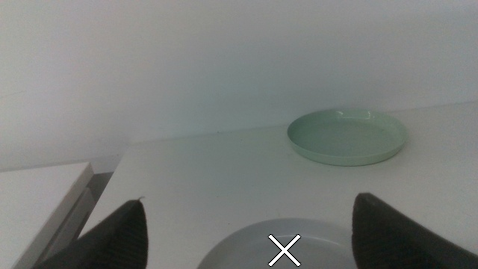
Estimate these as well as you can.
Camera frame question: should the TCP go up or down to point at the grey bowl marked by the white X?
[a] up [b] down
[b] down
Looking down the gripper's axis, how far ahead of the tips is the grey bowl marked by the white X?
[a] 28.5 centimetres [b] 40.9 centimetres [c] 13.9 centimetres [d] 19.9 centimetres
[d] 19.9 centimetres
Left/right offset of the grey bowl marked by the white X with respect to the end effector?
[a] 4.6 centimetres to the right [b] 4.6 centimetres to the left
[a] 4.6 centimetres to the right
